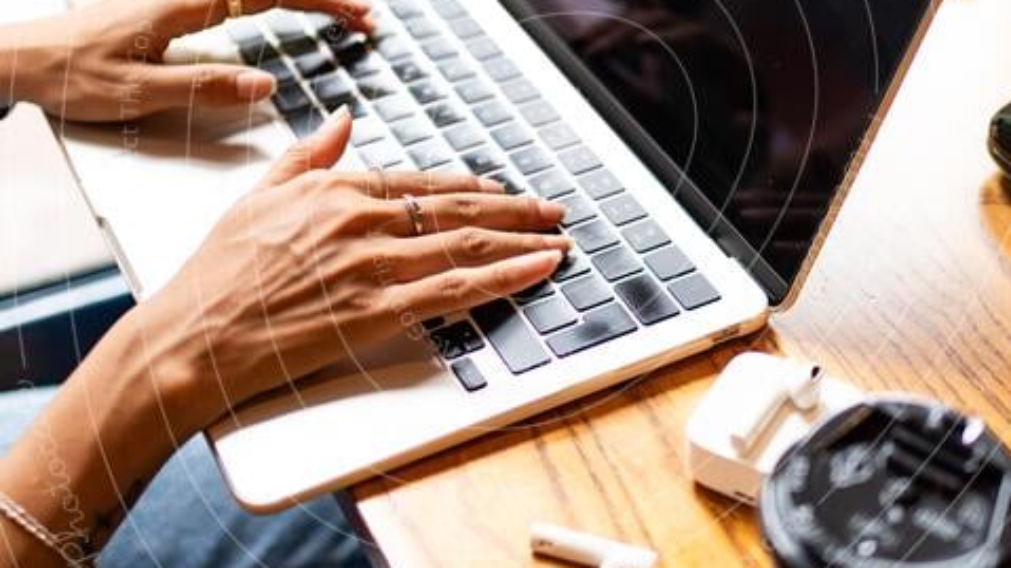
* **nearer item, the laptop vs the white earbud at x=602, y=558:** the white earbud
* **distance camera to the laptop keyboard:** 34.0 inches
